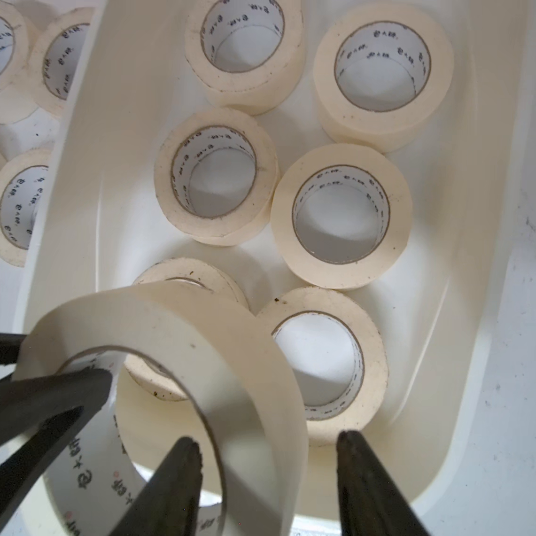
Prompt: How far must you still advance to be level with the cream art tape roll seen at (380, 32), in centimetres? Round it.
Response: 29

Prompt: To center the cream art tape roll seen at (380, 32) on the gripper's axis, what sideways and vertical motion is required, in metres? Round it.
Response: 0.11 right / 0.15 up

